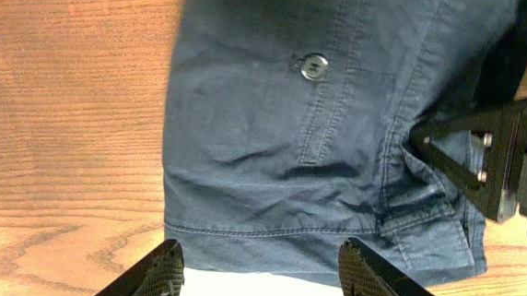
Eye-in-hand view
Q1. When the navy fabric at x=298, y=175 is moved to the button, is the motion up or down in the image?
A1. up

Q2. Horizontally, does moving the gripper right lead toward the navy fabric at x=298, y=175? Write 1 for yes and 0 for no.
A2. 1

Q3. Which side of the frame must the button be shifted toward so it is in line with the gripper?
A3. left

